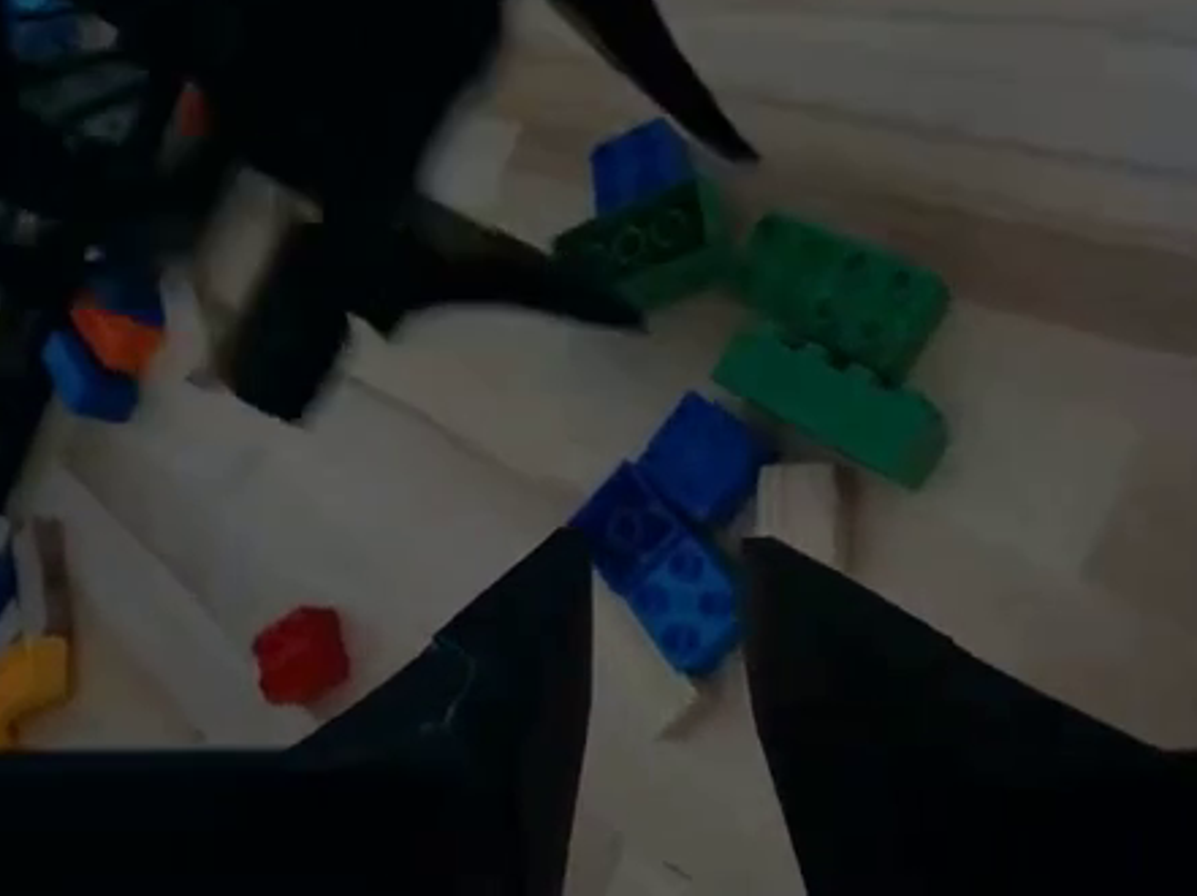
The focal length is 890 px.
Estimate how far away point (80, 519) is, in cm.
52.2
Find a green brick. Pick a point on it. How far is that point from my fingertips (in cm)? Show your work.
Where the fingertips would meet: at (677, 561), depth ≈ 10.9 cm
Green brick: at (875, 422), depth ≈ 24.4 cm
Forward = object depth - fingertip depth = 24.4 - 10.9 = 13.5 cm
Right of the fingertips ≈ 6.8 cm
Down from the fingertips ≈ -1.5 cm
Distance = sqrt(forward^2 + right^2 + down^2) = sqrt(13.5^2 + 6.8^2 + (-1.5)^2) = 15.2 cm
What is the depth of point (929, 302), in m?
0.258
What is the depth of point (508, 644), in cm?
7.3
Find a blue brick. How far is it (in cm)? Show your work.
Position in the image: (707, 452)
Edge pixels: (660, 427), (751, 496)
Apparent size = sqrt((751 - 660)^2 + (496 - 427)^2) = 114 px
Real size ≈ 3.7 cm
Distance = focal length * real size / apparent size = 890 * 3.7 / 114 = 28.9 cm
